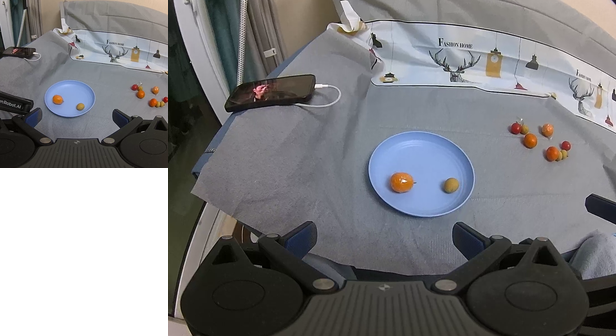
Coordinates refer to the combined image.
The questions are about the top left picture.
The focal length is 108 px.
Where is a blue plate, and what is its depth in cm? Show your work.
Position in the image: (87, 90)
Opposite edges: (44, 98), (95, 98)
Apparent size = 95 - 44 = 51 px
True size ≈ 19.8 cm
Distance from the camera = focal length * true size / apparent size = 108 * 19.8 / 51 = 41.9 cm
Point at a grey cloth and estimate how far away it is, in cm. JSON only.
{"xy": [107, 76], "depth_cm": 57.2}
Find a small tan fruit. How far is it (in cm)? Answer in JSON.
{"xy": [80, 106], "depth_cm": 38.6}
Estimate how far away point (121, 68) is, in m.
0.631
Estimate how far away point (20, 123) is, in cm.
7.3
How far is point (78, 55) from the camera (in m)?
0.759
